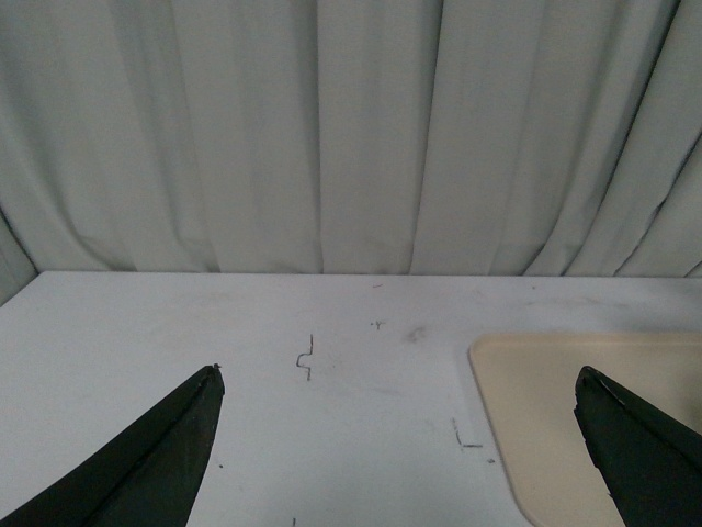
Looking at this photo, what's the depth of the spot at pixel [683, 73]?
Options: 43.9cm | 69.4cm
43.9cm
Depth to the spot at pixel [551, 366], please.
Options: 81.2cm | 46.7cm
46.7cm
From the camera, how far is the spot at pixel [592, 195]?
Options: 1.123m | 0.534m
0.534m
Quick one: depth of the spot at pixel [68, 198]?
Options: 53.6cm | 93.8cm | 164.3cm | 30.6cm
53.6cm
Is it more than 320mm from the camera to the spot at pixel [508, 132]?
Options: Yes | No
Yes
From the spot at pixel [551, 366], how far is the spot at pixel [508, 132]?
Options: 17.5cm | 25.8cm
25.8cm
